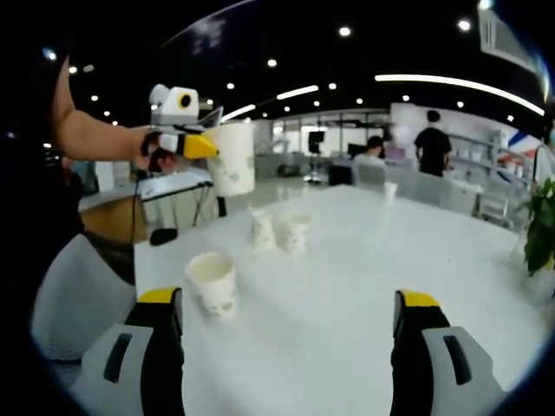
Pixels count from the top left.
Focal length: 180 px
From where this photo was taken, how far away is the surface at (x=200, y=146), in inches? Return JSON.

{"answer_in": 7.3}

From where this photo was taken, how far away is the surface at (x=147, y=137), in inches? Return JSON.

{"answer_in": 7.9}

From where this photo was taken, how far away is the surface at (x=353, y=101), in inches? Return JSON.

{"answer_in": 184.5}

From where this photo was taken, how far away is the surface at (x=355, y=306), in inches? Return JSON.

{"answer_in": 10.4}

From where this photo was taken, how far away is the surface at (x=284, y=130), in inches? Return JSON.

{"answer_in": 227.2}

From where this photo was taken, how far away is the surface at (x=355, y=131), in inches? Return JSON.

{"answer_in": 205.2}

